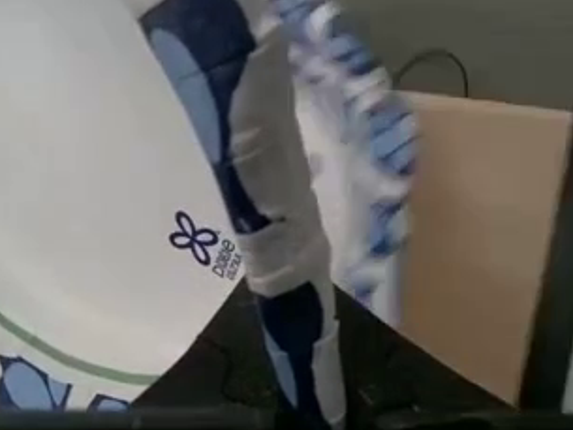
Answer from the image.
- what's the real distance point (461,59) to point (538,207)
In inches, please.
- roughly 41.6 inches
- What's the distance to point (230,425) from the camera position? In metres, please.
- It's 0.035 metres away.
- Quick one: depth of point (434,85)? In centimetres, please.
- I'd estimate 137.3 centimetres.
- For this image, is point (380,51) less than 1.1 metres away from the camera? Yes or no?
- No
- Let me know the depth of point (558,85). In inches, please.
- The camera is 50.8 inches from point (558,85).
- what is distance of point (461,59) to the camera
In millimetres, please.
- Looks like 1364 millimetres.
